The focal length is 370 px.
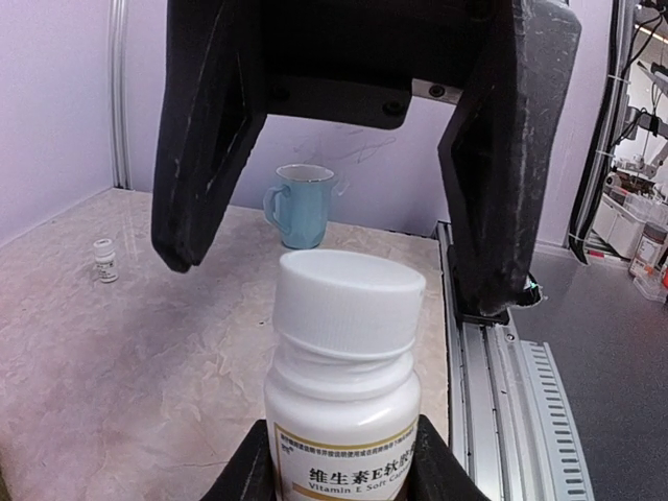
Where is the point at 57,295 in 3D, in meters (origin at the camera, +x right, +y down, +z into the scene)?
(-0.351, 0.057, 0.374)

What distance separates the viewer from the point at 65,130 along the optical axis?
0.581 metres

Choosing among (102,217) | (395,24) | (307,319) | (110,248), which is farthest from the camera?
(102,217)

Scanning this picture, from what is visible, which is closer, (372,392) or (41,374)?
(372,392)

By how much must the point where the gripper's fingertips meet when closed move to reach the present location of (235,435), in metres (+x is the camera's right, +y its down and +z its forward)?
(-0.079, 0.094, 0.163)

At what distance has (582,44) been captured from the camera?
1.608ft

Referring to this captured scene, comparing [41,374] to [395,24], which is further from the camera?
[41,374]

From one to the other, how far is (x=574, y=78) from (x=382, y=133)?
384 millimetres

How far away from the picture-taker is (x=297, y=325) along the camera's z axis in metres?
0.061

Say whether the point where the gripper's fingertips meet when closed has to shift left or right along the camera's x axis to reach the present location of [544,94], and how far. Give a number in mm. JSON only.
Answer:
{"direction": "right", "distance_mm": 42}

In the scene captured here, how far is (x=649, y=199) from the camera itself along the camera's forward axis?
1.953 feet

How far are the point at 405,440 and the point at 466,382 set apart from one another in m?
0.304

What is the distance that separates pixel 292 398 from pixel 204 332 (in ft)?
1.083

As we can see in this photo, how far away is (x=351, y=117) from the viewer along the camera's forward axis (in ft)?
0.407

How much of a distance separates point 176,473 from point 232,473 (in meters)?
0.211

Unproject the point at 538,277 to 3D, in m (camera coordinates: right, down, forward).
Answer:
(0.325, 0.042, 0.530)

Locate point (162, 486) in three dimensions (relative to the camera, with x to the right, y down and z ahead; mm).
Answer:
(-123, 168, 205)

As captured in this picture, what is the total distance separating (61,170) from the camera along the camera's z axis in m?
0.595

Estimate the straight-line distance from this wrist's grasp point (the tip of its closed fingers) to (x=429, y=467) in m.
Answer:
0.034

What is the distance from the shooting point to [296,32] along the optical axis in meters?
0.096

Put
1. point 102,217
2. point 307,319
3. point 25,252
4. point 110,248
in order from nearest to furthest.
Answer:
point 307,319
point 110,248
point 25,252
point 102,217

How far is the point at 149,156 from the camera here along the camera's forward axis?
0.764 metres

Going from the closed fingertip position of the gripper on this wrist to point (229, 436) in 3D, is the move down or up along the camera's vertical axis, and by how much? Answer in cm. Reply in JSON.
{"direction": "down", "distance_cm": 9.5}

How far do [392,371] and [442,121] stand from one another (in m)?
0.633

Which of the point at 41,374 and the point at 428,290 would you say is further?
the point at 428,290

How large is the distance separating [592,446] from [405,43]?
35.7 cm

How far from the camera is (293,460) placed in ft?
0.207
